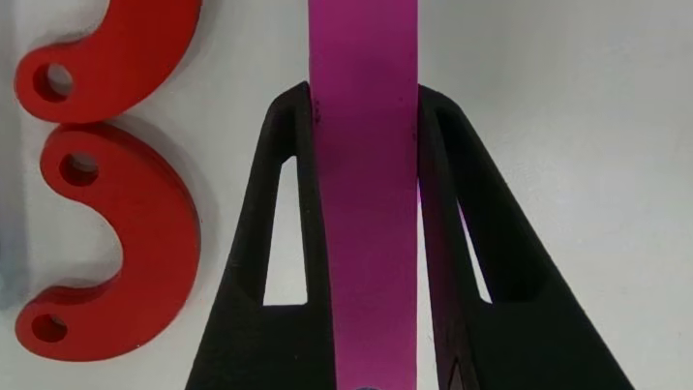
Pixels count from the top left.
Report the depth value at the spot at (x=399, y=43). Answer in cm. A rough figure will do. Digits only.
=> 11
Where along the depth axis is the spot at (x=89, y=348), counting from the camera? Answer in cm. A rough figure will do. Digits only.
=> 18
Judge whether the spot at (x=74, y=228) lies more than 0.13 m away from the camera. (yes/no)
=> Yes
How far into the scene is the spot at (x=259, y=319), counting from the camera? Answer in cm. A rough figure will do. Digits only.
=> 8
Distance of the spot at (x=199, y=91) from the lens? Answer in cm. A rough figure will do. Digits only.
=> 16
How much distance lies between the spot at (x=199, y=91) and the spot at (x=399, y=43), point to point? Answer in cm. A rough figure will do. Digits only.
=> 7
